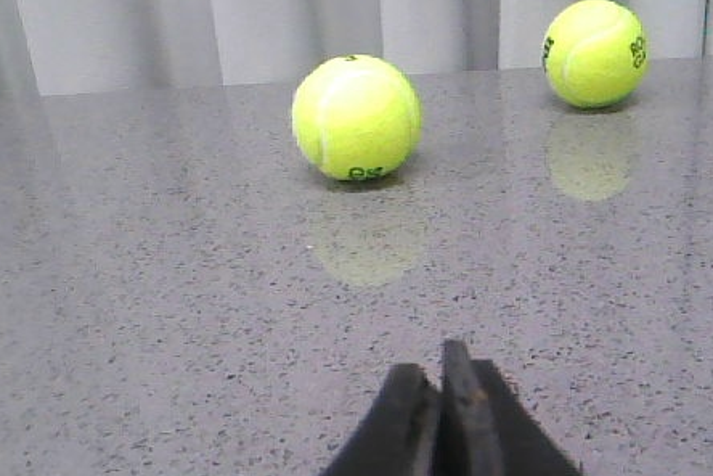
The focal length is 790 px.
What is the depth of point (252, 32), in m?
0.660
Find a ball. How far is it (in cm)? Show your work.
Pixel: (357, 110)
Edges: (291, 117), (421, 117)
Apparent size = 421 - 291 = 130 px
Physical size ~ 7.2 cm
Distance = focal length * physical size / apparent size = 790 * 7.2 / 130 = 43.8 cm
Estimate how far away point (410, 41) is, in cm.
65.5
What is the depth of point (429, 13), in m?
0.647
